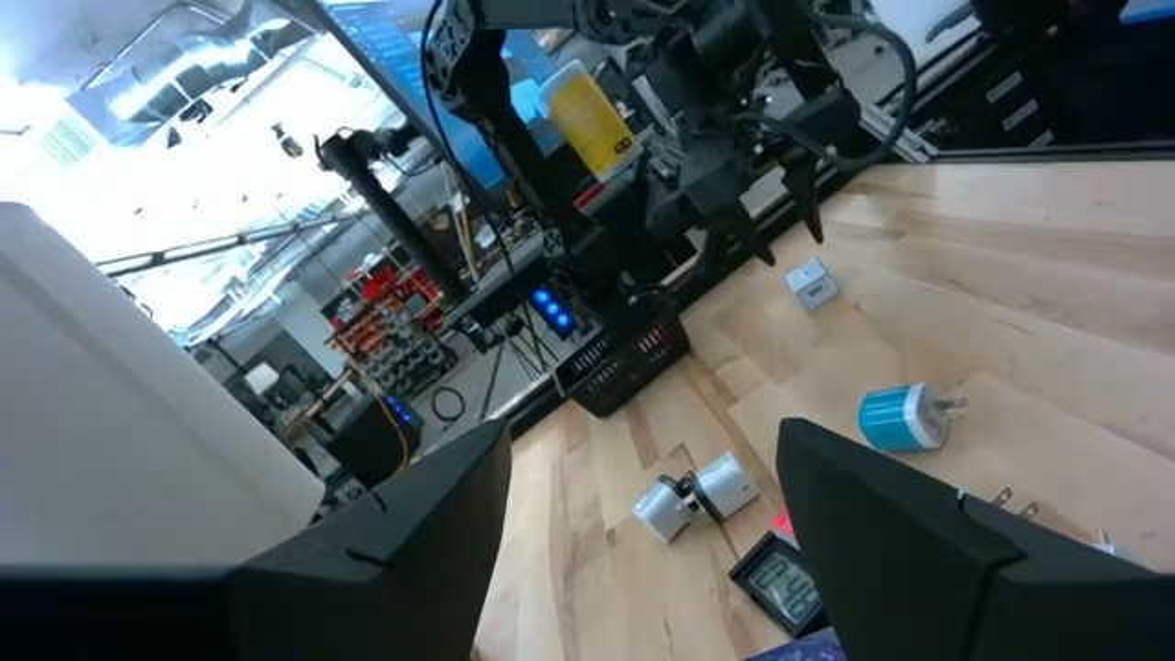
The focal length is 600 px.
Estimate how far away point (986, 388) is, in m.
0.321
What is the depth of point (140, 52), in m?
3.258
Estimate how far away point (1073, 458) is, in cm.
25.7
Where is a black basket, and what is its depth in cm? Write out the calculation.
Pixel: (630, 351)
Edges: (575, 397), (676, 314)
Apparent size = √((676 - 575)² + (397 - 314)²) = 131 px
True size ≈ 13.5 cm
Depth = focal length × true size / apparent size = 600 × 13.5 / 131 = 61.8 cm
